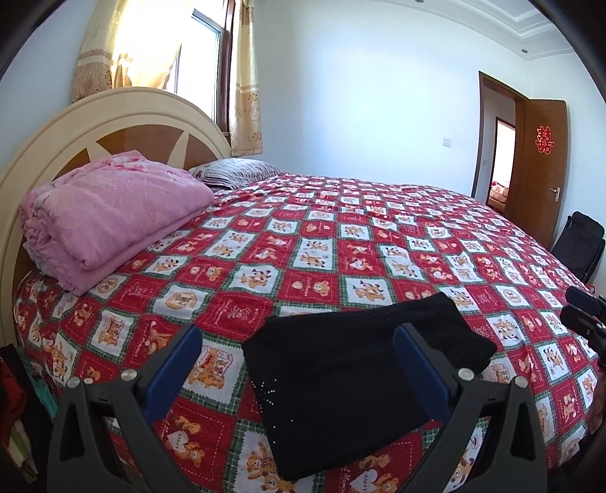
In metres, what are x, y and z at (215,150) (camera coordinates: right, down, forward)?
(-0.541, -0.730, 1.381)

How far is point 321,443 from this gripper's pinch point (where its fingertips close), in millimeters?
122

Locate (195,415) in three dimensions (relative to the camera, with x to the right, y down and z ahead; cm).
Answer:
(-10.6, 16.4, 18.7)

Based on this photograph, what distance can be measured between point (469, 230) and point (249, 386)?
2.755ft

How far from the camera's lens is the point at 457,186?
2028mm

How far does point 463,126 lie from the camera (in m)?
1.697

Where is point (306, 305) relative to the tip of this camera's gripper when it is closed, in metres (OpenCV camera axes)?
(0.016, 0.033, 0.208)

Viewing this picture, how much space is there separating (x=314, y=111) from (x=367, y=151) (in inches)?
26.51

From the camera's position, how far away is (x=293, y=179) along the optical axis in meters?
1.311

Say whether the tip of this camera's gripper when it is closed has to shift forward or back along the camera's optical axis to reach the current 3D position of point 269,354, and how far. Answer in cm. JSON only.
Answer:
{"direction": "forward", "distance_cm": 8.6}

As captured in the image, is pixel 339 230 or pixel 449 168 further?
pixel 449 168

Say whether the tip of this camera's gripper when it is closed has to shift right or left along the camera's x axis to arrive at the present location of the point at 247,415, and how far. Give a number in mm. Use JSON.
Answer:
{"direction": "left", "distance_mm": 49}

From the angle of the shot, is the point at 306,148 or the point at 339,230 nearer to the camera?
the point at 339,230

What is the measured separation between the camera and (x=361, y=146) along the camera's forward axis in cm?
208.1

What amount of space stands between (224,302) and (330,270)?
0.651 feet

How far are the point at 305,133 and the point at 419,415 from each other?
94.57 inches

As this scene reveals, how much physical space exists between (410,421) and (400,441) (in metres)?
0.023

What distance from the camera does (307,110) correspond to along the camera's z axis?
1987mm

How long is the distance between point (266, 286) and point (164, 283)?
18.4 centimetres

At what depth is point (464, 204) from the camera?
41.59 inches

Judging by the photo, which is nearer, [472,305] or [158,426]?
[158,426]

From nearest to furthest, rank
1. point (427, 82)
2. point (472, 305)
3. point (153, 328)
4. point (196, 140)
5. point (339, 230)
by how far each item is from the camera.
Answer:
1. point (153, 328)
2. point (472, 305)
3. point (339, 230)
4. point (196, 140)
5. point (427, 82)

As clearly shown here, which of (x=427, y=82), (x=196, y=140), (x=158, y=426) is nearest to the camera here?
(x=158, y=426)

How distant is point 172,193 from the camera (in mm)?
541

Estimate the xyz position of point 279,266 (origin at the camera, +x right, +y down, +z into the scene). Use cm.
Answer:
(-3.1, 1.5, 43.7)

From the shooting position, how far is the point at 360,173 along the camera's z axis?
221.1 centimetres

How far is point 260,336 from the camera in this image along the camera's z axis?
0.231m
